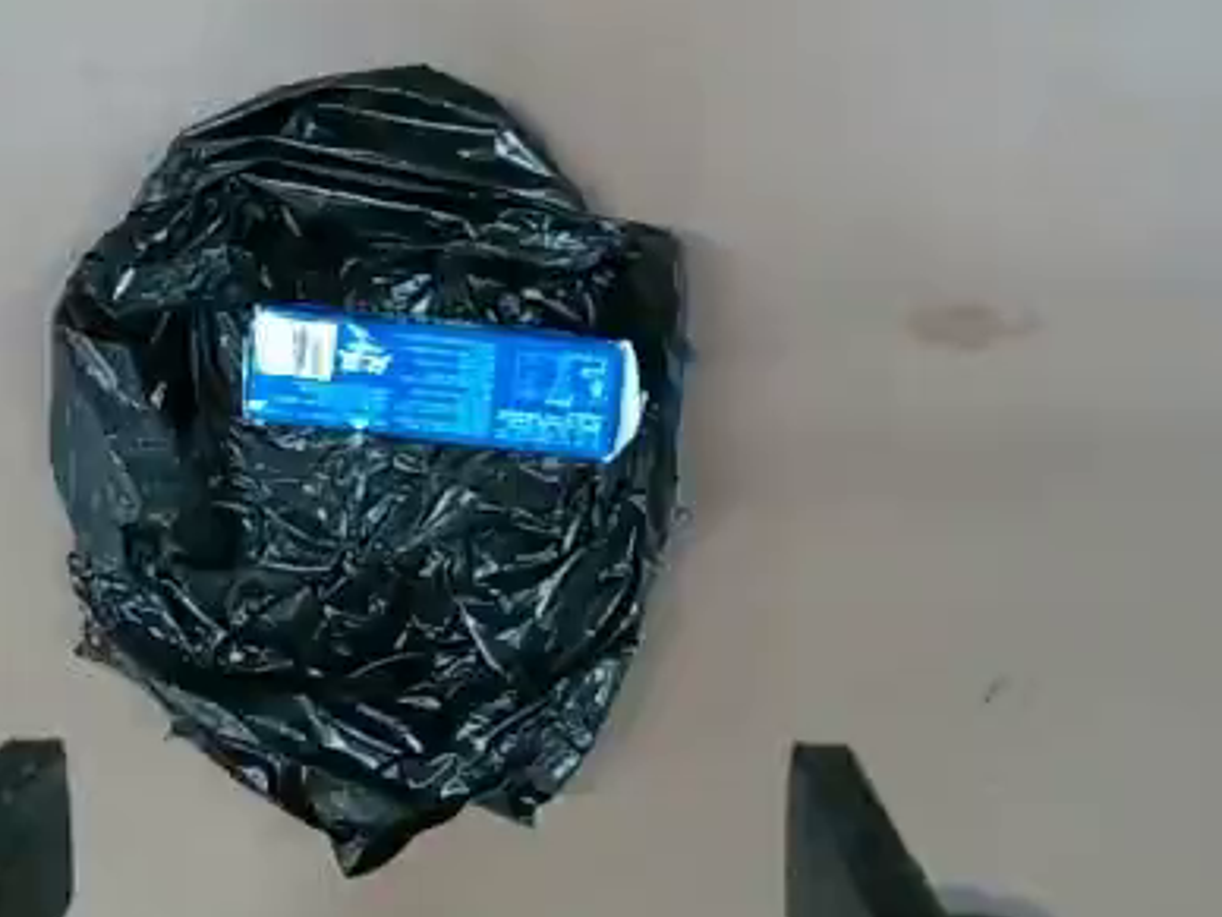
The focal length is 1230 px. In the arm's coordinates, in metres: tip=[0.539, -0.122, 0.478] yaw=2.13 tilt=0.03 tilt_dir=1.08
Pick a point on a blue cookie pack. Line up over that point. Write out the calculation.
Blue cookie pack: pixel (442, 382)
Spot straight below the gripper: (483, 337)
Gap right in the picture ≈ -0.020 m
Gap up in the picture ≈ -0.021 m
Picture right, in the arm's axes = (cos(yaw), sin(yaw)) = (cos(2.13), sin(2.13)) = (-0.531, 0.848)
Picture up, in the arm's axes = (-sin(yaw), cos(yaw)) = (-0.848, -0.531)
Move = gap right × picture right + gap up × picture up = -0.020 × (-0.531, 0.848) + (-0.021) × (-0.848, -0.531) = (0.028, -0.006) m
New position = tip + move = (0.539, -0.122) + (0.028, -0.006) = (0.567, -0.128) m
Distance to move = √(0.028² + (-0.006)²) = 0.029 m
Lined up already (within 0.02 m)? 0.029 ≥ 0.02, so no
